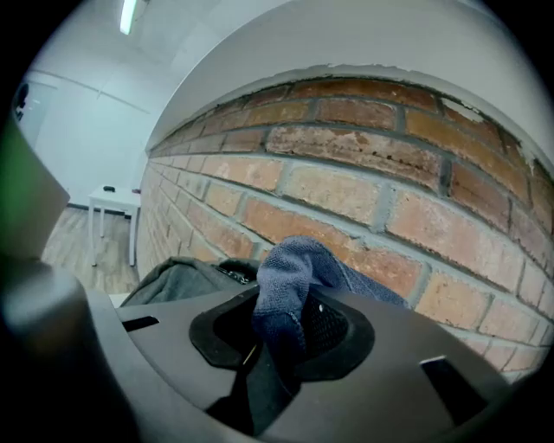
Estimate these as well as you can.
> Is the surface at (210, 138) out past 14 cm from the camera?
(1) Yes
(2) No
1
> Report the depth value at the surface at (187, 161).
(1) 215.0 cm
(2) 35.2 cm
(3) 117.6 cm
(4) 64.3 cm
2
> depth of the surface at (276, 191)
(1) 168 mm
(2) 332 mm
1
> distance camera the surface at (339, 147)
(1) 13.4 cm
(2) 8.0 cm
1
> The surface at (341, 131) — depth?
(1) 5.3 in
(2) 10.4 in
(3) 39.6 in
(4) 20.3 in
1
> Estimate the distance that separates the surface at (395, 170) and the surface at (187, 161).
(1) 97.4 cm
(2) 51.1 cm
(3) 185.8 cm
2
